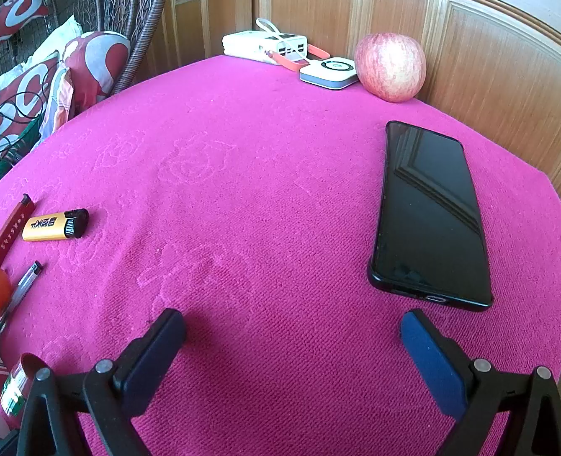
Would the surface at (x=375, y=85) be more than 60 cm from the camera in this shot? True or false? Answer: false
Is the black smartphone further away from the camera than the surface at (x=263, y=31)? True or false? Answer: false
i need the depth for the magenta terry cloth at (x=279, y=187)
Use cm. Leave out the unit. Answer: 16.6
How much is the distance from the surface at (x=436, y=304) to the red apple at (x=390, y=66) (cm)? Leave out the unit. Answer: 22.3
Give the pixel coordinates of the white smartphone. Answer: white smartphone not found
Is the surface at (x=329, y=208) further back in the scene than the surface at (x=238, y=428)? True or false? Answer: true
